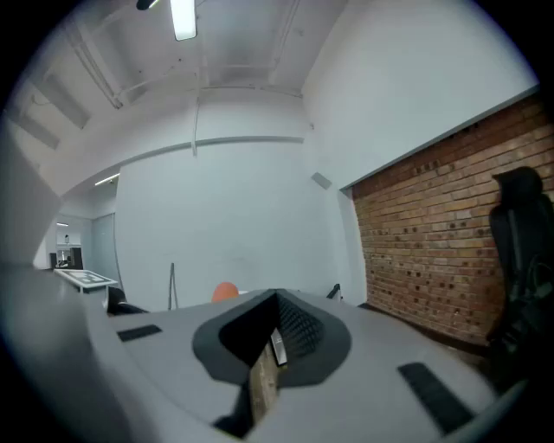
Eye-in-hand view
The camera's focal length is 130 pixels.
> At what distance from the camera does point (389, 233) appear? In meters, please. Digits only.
0.927
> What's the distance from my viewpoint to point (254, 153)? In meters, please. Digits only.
1.288
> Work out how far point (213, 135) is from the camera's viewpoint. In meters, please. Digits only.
1.148
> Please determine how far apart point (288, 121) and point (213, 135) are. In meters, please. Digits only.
0.917
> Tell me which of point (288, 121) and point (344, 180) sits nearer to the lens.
point (344, 180)
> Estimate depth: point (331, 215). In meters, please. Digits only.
1.394
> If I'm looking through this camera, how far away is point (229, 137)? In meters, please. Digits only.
1.190
